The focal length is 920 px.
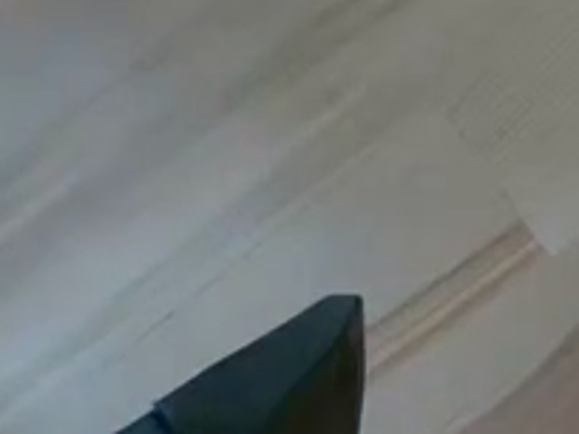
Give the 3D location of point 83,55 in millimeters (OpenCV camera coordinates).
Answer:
(-43, -35, 210)

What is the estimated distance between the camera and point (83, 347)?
0.732 ft

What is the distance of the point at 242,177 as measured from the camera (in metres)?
0.21

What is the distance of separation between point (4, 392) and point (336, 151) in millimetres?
94

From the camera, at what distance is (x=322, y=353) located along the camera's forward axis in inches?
3.56

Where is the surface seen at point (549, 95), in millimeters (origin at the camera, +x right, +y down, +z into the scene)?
(56, -26, 193)

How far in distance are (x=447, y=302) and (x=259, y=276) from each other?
42mm

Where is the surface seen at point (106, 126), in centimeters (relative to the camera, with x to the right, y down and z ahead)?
(-3.8, -2.0, 21.2)

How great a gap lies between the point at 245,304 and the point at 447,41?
0.243ft

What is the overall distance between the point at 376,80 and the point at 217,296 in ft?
0.20

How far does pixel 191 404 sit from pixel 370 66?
13.0cm

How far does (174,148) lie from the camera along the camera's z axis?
0.21 meters

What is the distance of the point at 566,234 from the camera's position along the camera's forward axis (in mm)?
197

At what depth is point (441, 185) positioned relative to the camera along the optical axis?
20.1 cm

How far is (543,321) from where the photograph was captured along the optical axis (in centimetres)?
20.2

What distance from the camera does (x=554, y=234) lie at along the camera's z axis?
0.20 meters

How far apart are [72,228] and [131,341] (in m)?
0.03

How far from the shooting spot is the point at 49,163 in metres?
0.22
